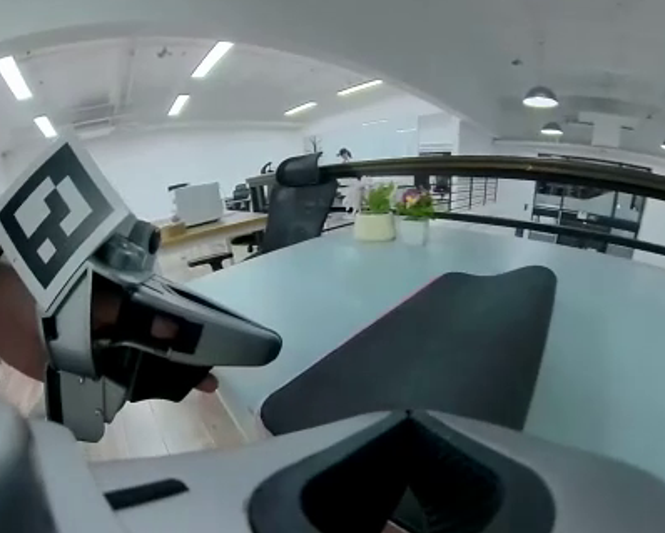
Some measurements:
<question>Please tell me whether pixel [393, 167] or pixel [396, 64] is farther from the camera.</question>
<answer>pixel [396, 64]</answer>
<question>How far away does pixel [291, 79] sit from the point where this was shot in feet? Round it. Digits only.</question>
<answer>16</answer>
<question>What's the distance to pixel [467, 112] from the camera position in feet? Round it. Digits only.</question>
<answer>13</answer>
<question>Does pixel [513, 87] fall at a range of less than 6 feet from the camera?</question>
<answer>No.</answer>
<question>How far are pixel [467, 112] and pixel [396, 64] from each other in feet? Round it. Digits only.</question>
<answer>7</answer>
<question>Guess how far pixel [401, 321] is from the lens. (Unit: feet) Round it. Digits only.</question>
<answer>1</answer>
